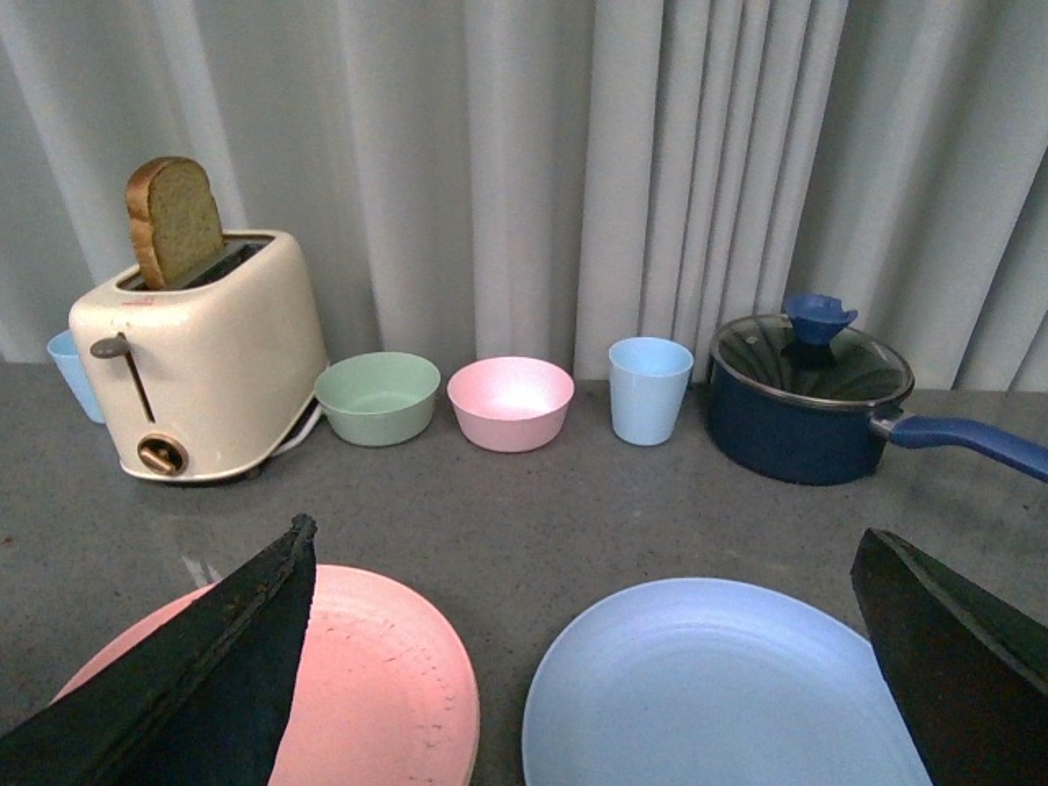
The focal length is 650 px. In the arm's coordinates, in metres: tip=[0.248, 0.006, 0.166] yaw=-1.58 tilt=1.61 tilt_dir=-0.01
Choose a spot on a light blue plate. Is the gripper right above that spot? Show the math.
Light blue plate: pixel (685, 680)
Where the gripper would land: below the image
Offset right in the image ≈ 0.079 m
Offset up in the image ≈ 0.188 m
Image right, in the arm's axes = (cos(yaw), sin(yaw)) = (cos(-1.58), sin(-1.58)) = (-0.009, -1.000)
Image up, in the arm's axes = (-sin(yaw), cos(yaw)) = (1.000, -0.009)
Move = offset right × image right + offset up × image up = 0.079 × (-0.009, -1.000) + 0.188 × (1.000, -0.009) = (0.187, -0.081) m
New position = tip + move = (0.248, 0.006) + (0.187, -0.081) = (0.435, -0.075) m
Distance to move = √(0.187² + (-0.081)²) = 0.204 m
Lined up (within 0.02 m)? 0.204 ≥ 0.02, so no
